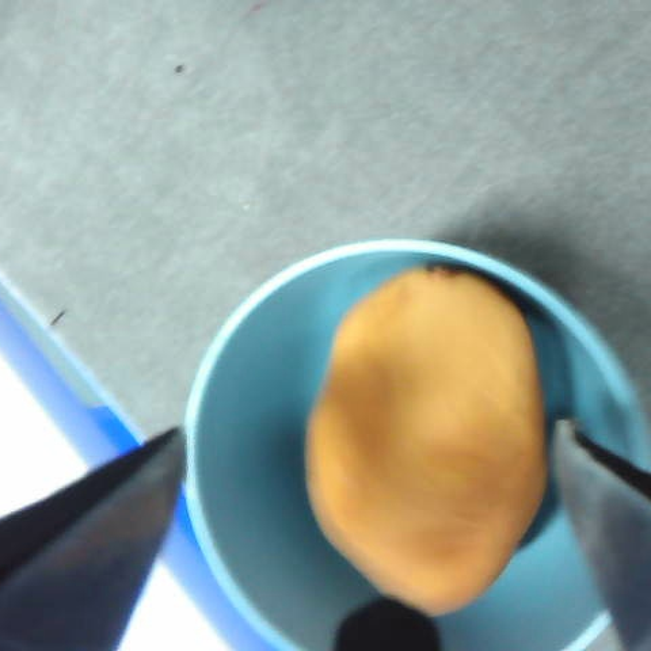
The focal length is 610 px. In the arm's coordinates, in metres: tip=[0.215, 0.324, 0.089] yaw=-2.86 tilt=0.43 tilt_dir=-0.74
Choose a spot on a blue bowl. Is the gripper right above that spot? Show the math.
Blue bowl: pixel (270, 556)
Spot straight below the gripper: (400, 422)
Offset right in the image ≈ -0.043 m
Offset up in the image ≈ -0.046 m
Image right, in the arm's axes = (cos(yaw), sin(yaw)) = (cos(-2.86), sin(-2.86)) = (-0.961, -0.278)
Image up, in the arm's axes = (-sin(yaw), cos(yaw)) = (0.278, -0.961)
Move = offset right × image right + offset up × image up = -0.043 × (-0.961, -0.278) + (-0.046) × (0.278, -0.961) = (0.029, 0.056) m
Goal = tip + move = (0.215, 0.324) + (0.029, 0.056) = (0.244, 0.380) m
Distance to move = √(0.029² + 0.056²) = 0.063 m
Lined up (within 0.02 m)? 0.063 ≥ 0.02, so no
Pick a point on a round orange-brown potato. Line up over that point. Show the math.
Round orange-brown potato: pixel (427, 460)
Spot straight below the gripper: (400, 422)
Offset right in the image ≈ 0.007 m
Offset up in the image ≈ -0.009 m
Image right, in the arm's axes = (cos(yaw), sin(yaw)) = (cos(-2.86), sin(-2.86)) = (-0.961, -0.278)
Image up, in the arm's axes = (-sin(yaw), cos(yaw)) = (0.278, -0.961)
Move = offset right × image right + offset up × image up = 0.007 × (-0.961, -0.278) + (-0.009) × (0.278, -0.961) = (-0.009, 0.007) m
Goal = tip + move = (0.215, 0.324) + (-0.009, 0.007) = (0.206, 0.331) m
Distance to move = √((-0.009)² + 0.007²) = 0.011 m
Lined up before the move (within 0.02 m)? 0.011 < 0.02, so yes
